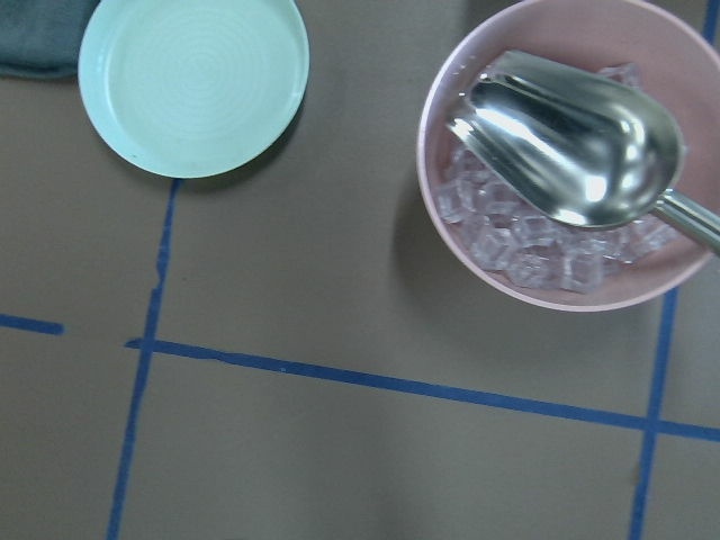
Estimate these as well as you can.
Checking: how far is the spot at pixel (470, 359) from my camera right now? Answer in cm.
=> 41.0 centimetres
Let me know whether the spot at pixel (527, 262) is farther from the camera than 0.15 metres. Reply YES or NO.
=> YES
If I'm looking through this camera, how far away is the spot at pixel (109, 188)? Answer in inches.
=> 17.0 inches
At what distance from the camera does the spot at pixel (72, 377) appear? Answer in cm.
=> 42.5 centimetres
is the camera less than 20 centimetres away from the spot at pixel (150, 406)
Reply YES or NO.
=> NO
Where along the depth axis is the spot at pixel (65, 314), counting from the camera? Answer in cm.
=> 42.8 centimetres
